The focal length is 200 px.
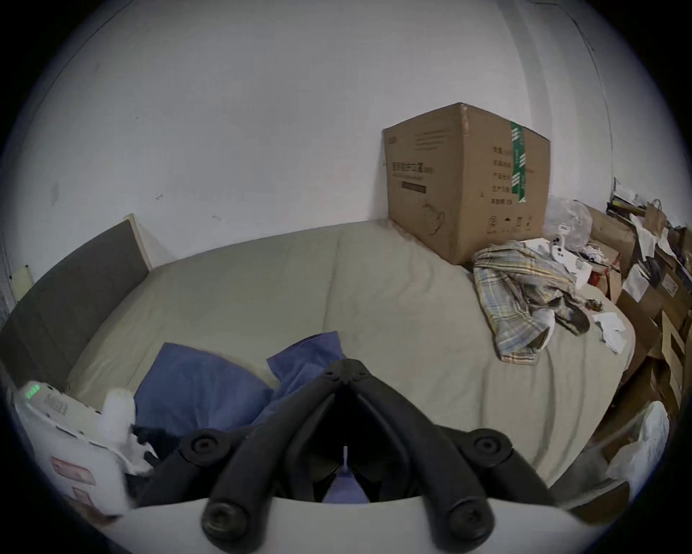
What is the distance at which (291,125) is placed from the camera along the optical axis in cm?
78.0

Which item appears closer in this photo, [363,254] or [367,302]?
[367,302]

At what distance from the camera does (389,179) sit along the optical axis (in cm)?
96.3

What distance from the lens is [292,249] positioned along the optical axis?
2.667ft

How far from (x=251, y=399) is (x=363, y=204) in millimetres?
1017

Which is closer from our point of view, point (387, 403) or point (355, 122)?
point (387, 403)

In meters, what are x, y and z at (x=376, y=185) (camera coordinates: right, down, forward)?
(0.163, -0.489, 1.018)

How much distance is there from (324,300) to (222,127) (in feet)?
3.190

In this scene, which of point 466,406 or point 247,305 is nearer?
point 466,406

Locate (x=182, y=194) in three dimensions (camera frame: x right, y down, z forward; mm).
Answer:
(-858, -438, 795)

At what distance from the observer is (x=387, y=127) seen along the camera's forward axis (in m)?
0.864

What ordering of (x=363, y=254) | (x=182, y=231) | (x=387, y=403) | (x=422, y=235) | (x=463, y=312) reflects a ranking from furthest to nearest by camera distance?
1. (x=182, y=231)
2. (x=422, y=235)
3. (x=363, y=254)
4. (x=463, y=312)
5. (x=387, y=403)

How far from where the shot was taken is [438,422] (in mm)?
218

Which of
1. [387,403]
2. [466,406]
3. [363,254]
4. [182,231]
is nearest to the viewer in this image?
[387,403]

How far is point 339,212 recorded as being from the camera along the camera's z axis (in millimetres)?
1050

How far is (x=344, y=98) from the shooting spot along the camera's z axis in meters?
0.751

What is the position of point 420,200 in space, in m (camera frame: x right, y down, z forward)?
(0.288, -0.299, 0.727)

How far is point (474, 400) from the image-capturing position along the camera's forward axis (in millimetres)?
232

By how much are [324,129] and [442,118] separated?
59.5cm

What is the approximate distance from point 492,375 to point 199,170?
1312 millimetres

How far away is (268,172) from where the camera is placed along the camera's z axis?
87.0cm

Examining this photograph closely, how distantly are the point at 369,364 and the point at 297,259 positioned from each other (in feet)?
1.606

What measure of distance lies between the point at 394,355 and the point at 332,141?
3.182ft
